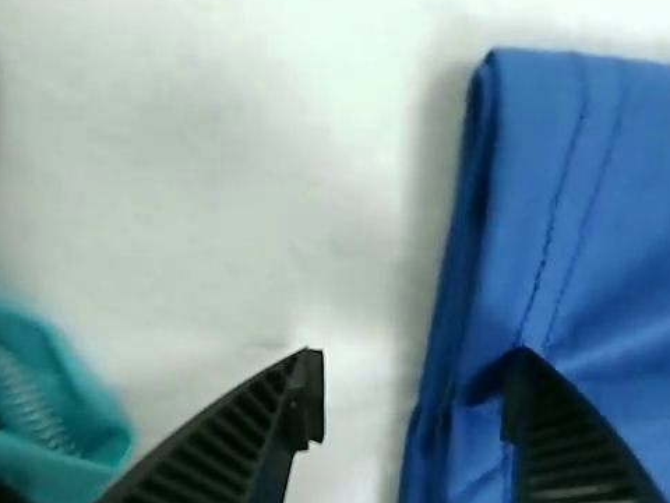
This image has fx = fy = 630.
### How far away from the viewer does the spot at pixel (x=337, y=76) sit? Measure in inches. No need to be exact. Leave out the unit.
5

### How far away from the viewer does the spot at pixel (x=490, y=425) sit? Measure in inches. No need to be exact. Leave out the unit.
5

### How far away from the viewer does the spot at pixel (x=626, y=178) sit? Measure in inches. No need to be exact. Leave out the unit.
5

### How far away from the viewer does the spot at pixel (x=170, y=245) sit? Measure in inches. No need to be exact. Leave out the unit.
5

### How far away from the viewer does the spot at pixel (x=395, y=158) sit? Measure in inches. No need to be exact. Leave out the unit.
5

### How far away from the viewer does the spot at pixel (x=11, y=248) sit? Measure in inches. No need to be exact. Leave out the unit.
5

